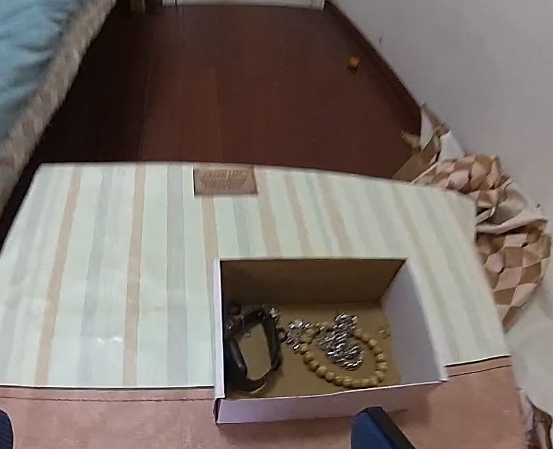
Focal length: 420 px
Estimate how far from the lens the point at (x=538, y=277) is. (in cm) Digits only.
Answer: 73
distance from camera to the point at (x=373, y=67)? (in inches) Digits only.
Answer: 70
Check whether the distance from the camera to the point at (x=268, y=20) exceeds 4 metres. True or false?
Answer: false
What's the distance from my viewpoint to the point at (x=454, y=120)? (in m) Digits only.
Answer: 1.25
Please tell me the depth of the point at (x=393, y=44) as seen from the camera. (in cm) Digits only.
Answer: 160
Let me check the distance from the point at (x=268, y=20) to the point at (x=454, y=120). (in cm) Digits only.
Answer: 122
